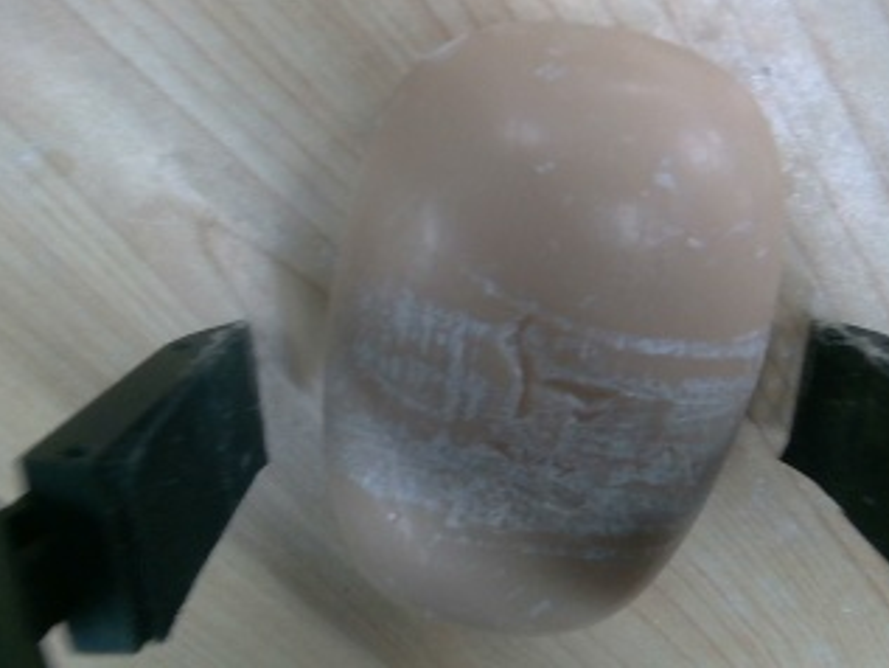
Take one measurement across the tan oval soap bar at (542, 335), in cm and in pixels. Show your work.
Physical span ≈ 7.5 cm
Edge pixels: (471, 620), (618, 32)
Apparent span = sqrt((618 - 471)^2 + (620 - 32)^2) = 606 px
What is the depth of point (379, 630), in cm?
12.8
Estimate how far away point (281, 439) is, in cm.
11.0
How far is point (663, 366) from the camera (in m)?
0.069
